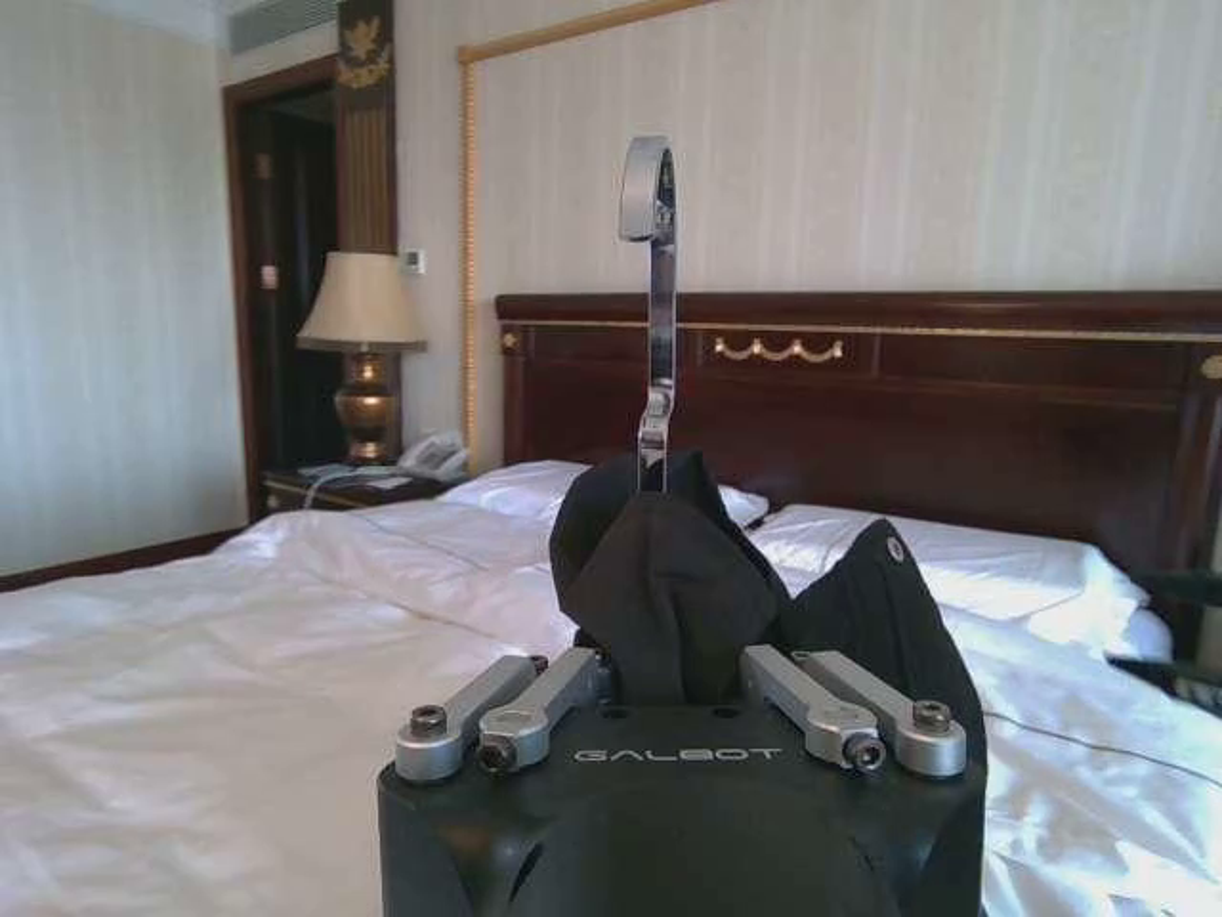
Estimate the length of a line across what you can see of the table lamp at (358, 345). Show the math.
Actual span ≈ 58.4 cm
Opposite edges: (338, 416), (385, 255)
Apparent span = sqrt((385 - 338)^2 + (416 - 255)^2) = 168 px
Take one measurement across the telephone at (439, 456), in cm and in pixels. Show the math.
Actual span ≈ 21.7 cm
Opposite edges: (401, 456), (466, 456)
Apparent span = 466 - 401 = 65 px
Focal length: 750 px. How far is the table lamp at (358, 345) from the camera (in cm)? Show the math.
Distance = focal length * actual span / apparent span = 750 * 58.4 / 168 = 260.7 cm
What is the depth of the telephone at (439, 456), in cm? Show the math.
Distance = focal length * actual span / apparent span = 750 * 21.7 / 65 = 250.4 cm
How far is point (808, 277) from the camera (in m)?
1.949
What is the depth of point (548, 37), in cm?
230.3
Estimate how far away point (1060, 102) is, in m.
1.589
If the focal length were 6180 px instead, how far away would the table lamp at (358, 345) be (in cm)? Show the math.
Distance = focal length * actual span / apparent span = 6180 * 58.4 / 168 = 2148.3 cm
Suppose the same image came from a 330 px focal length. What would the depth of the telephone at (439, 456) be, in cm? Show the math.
Distance = focal length * actual span / apparent span = 330 * 21.7 / 65 = 110.2 cm
